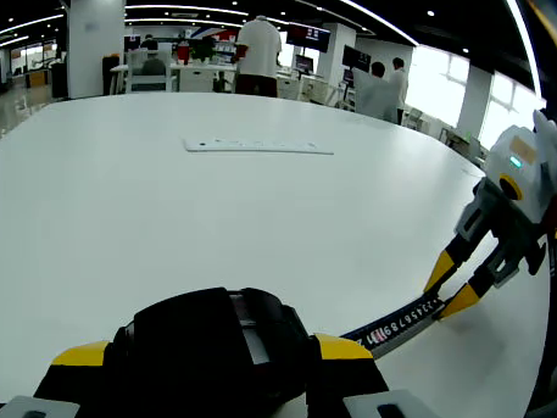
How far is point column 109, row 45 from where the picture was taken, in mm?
3530 mm

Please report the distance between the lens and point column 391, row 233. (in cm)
31.0 cm

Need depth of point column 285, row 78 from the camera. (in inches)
131.6 in

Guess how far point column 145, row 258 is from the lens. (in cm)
18.6 cm

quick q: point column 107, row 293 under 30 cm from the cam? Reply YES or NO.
YES

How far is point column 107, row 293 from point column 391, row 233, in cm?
31.4 cm

